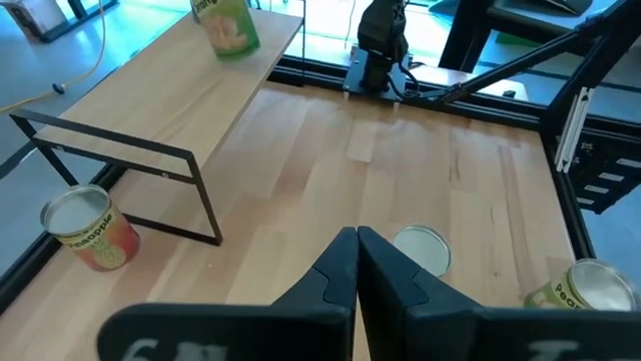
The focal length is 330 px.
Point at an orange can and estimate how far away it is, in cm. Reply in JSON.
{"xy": [81, 217], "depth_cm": 35.8}
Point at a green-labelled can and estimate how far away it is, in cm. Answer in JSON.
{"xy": [225, 29], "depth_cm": 42.6}
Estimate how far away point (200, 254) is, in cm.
44.3
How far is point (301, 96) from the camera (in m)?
0.684
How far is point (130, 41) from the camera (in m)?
2.302
